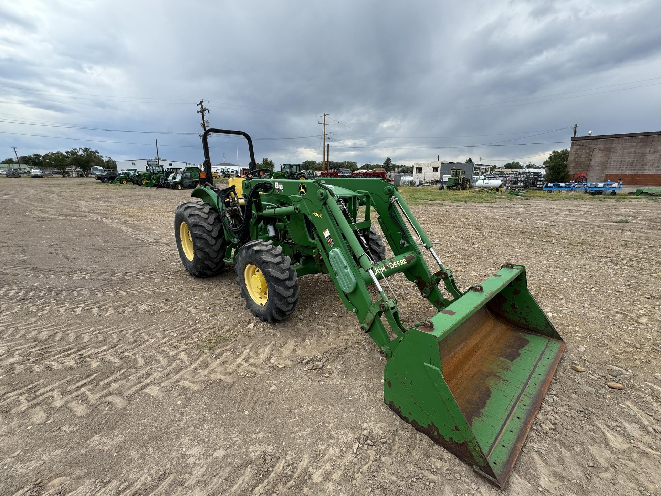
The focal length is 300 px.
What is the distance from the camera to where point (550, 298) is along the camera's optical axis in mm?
4203

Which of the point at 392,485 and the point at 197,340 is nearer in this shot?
the point at 392,485

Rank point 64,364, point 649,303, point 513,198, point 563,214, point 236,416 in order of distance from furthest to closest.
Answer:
point 513,198 > point 563,214 > point 649,303 > point 64,364 > point 236,416

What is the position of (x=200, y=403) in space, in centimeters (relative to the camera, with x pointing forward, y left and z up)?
(246, 106, -126)

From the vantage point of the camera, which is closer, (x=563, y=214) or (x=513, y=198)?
(x=563, y=214)

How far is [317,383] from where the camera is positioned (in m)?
2.68

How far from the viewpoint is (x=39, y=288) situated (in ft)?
14.8

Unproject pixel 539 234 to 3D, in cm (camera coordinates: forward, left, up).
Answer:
(820, -568, 38)

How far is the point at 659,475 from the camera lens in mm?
1841

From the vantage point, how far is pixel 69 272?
205 inches

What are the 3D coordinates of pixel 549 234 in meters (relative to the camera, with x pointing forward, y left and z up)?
(8.18, -5.95, 0.38)

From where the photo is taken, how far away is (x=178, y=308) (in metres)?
4.04

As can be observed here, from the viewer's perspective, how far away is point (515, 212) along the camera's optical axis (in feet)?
41.2

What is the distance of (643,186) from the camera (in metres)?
29.0

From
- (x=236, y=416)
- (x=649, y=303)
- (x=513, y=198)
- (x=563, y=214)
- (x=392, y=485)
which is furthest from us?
(x=513, y=198)

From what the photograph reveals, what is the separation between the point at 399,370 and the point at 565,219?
37.6 ft

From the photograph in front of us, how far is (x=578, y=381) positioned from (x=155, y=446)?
3.43m

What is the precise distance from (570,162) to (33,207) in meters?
45.5

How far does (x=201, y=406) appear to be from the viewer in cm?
242

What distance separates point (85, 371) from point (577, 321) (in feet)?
17.2

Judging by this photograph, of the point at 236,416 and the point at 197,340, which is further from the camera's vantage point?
the point at 197,340

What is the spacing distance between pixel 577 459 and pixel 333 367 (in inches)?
72.7

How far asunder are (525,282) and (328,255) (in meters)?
1.96
